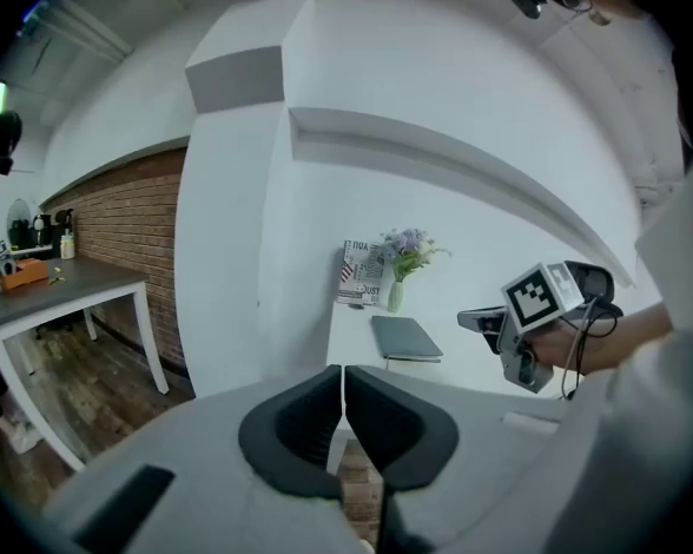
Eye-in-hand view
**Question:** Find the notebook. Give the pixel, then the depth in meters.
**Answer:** [408, 336], 0.467m

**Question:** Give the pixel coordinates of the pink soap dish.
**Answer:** I can't tell, because I don't see any pink soap dish.

